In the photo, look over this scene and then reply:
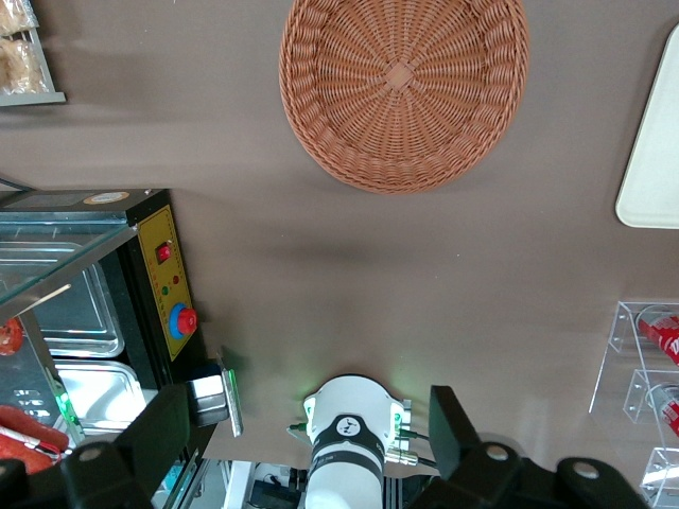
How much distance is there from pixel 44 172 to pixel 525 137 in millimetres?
723

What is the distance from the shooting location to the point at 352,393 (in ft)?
2.314

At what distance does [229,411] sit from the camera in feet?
2.391

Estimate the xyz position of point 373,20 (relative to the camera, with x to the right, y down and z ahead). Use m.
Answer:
(0.039, -0.296, 0.506)

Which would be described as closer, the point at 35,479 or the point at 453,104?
the point at 35,479

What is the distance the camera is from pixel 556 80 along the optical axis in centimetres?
52.0

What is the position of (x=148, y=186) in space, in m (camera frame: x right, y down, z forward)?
(-0.302, -0.115, 0.636)

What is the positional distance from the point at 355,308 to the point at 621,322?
0.422 m

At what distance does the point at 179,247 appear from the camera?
2.214 ft

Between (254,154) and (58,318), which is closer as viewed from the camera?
(254,154)

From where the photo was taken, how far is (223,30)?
1.754 feet

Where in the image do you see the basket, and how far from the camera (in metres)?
(403, 91), 0.533 metres

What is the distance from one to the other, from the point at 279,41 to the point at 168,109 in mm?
188

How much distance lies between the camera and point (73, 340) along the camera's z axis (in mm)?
647

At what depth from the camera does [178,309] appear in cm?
64.4

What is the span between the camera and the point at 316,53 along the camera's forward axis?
1.731 ft

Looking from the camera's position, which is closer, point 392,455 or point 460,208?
point 460,208

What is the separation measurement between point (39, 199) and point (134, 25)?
28.8 cm
